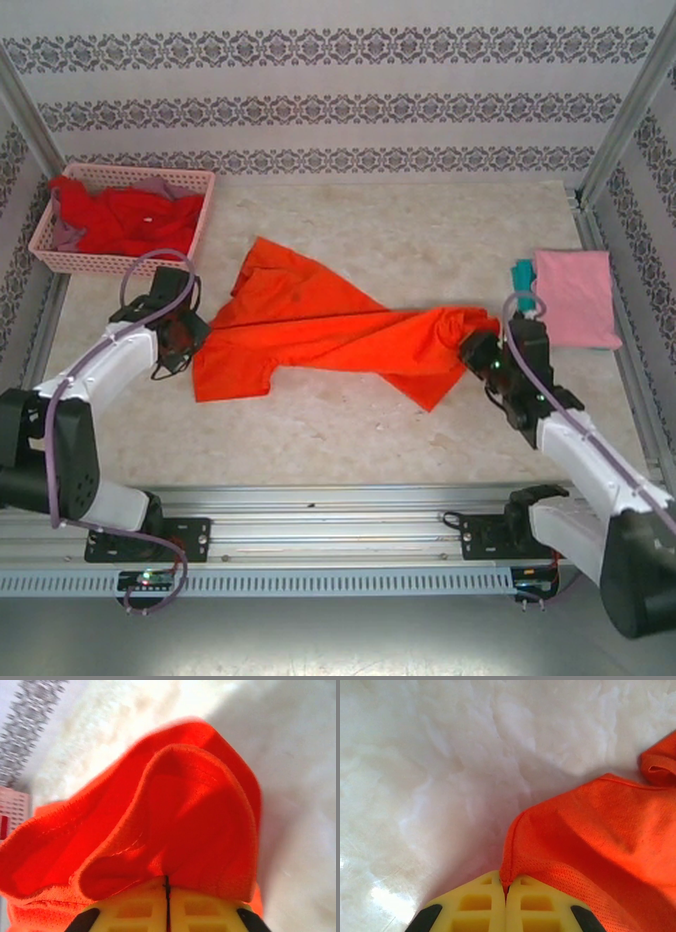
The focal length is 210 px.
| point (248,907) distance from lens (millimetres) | 64 |
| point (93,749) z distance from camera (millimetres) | 384 |
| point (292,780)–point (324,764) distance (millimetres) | 22 |
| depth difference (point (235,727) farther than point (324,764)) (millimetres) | 51 |
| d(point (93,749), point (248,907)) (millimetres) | 386 |
